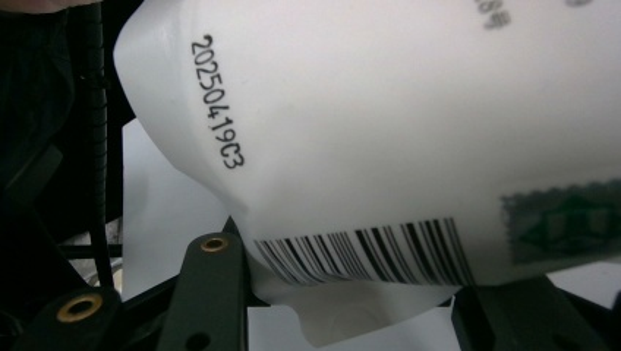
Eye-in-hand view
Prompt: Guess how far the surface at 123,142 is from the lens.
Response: About 365 millimetres.

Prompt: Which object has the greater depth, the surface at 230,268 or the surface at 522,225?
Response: The surface at 230,268 is the farther one.

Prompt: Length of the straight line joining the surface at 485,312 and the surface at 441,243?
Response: Around 16 millimetres, point to point.

